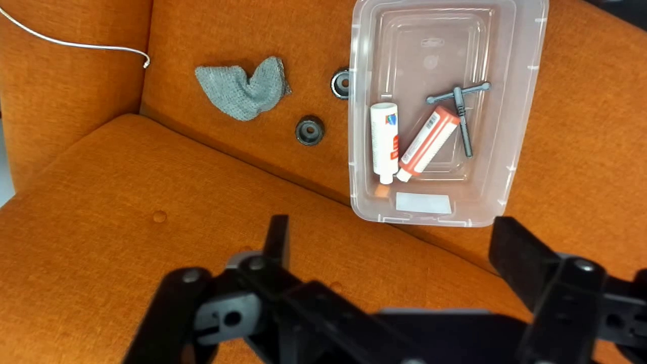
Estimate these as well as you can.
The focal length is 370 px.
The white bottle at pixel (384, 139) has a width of 2.1 inches.
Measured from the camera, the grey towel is 28.4 inches away.
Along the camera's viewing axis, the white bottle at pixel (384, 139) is 29.1 inches out.
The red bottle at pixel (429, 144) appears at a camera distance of 28.5 inches.
